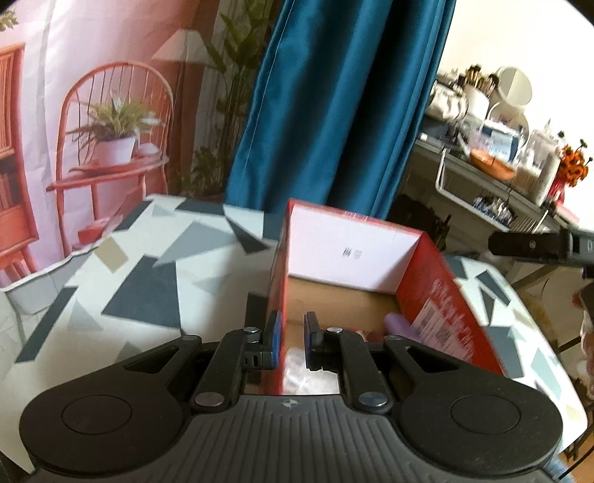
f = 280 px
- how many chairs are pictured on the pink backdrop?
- One
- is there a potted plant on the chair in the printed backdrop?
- Yes, a leafy plant in a pale pot is shown on the chair's seat.
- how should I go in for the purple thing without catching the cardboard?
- Come down from above through the open top and keep the fingers clear of the side walls.
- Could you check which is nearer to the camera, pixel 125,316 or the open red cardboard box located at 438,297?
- Pixel 125,316
